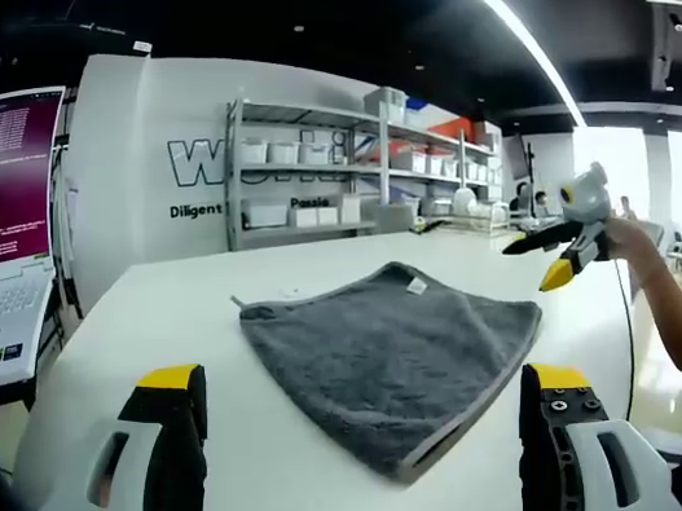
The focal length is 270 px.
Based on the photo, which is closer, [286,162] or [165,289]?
[165,289]

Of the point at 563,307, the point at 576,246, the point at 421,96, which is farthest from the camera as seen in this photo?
the point at 421,96

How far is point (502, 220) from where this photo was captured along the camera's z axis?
133.1 centimetres

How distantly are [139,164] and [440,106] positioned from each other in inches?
182.15

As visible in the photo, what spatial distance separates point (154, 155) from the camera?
2.03 metres

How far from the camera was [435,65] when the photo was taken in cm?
277.5

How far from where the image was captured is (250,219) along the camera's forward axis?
2.39 metres

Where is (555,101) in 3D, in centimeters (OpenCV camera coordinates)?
(389.2, -284.0, 326.9)

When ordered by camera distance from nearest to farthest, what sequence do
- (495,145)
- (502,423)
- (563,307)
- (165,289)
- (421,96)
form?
(502,423) < (563,307) < (165,289) < (421,96) < (495,145)

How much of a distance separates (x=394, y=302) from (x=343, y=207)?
246.6cm

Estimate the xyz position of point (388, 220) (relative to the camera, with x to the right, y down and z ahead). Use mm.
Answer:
(416, -305, 2358)

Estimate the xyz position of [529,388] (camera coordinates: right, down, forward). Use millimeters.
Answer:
(73, 54, 80)

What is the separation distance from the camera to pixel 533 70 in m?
2.48

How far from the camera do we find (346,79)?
3071 millimetres

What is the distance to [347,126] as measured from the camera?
2972 mm

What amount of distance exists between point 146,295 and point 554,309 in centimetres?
83.8

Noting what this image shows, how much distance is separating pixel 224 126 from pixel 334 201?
4.846 ft

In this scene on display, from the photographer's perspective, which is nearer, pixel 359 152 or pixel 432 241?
pixel 432 241

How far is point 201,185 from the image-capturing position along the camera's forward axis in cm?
236.7

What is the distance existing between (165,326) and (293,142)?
7.656 ft

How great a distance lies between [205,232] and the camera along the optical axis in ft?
8.05

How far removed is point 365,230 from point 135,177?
252.9cm

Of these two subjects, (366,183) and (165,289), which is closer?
(165,289)
